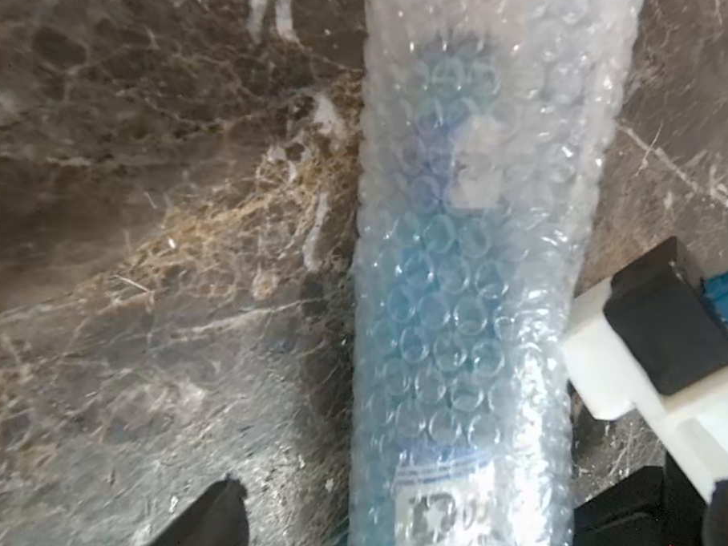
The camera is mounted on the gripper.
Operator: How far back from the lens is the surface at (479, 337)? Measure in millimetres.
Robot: The surface at (479, 337) sits about 142 millimeters away.
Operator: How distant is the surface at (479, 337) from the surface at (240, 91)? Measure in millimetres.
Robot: The distance is about 97 millimeters.
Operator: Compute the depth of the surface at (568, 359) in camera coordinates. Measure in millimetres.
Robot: 152 millimeters, roughly.
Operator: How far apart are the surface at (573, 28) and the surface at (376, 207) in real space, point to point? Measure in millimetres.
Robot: It's about 71 millimeters.
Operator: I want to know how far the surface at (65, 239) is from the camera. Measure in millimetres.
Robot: Close to 156 millimeters.
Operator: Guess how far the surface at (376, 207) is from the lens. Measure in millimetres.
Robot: Maybe 156 millimeters.
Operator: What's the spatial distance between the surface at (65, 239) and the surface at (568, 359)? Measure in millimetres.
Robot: Approximately 138 millimeters.
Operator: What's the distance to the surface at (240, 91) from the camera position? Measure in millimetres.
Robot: The surface at (240, 91) sits about 165 millimeters away.
